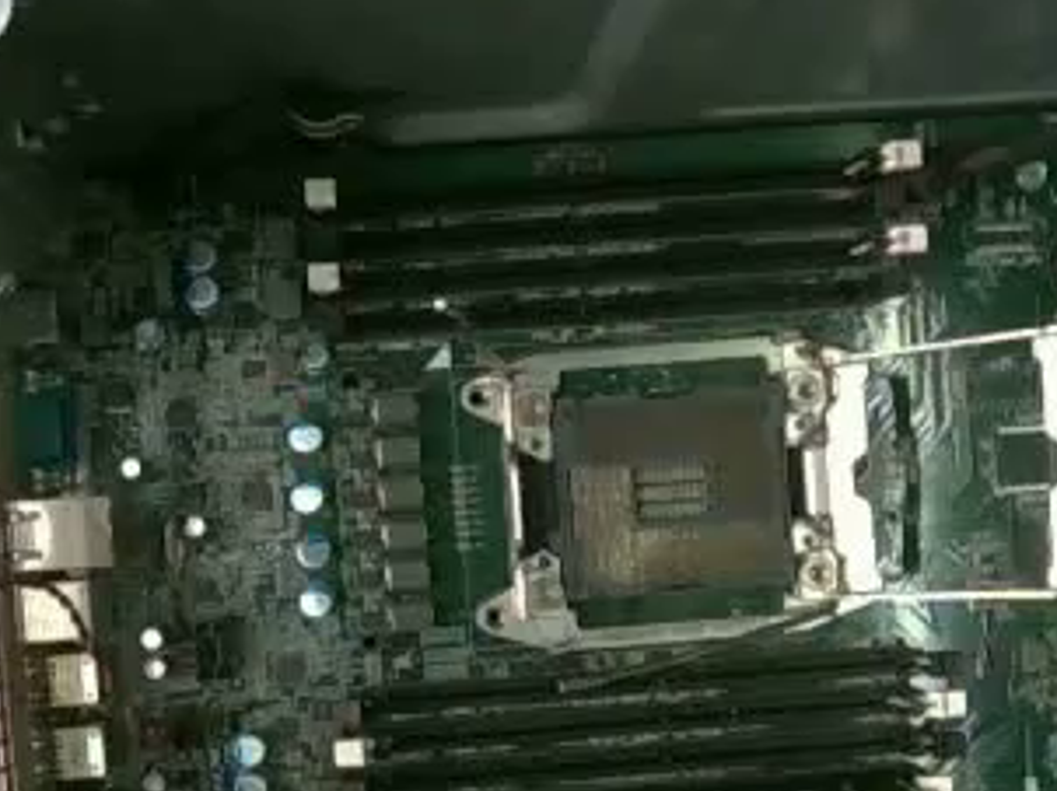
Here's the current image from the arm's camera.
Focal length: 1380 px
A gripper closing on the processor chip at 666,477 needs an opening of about 0.058 metres.
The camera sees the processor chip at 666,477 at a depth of 0.349 metres.
